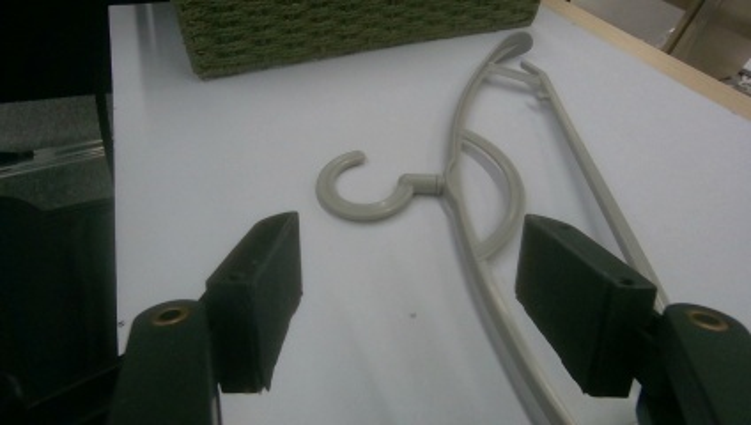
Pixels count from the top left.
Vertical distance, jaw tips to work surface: 10cm
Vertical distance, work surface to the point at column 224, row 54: 2cm
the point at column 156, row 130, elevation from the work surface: 0cm
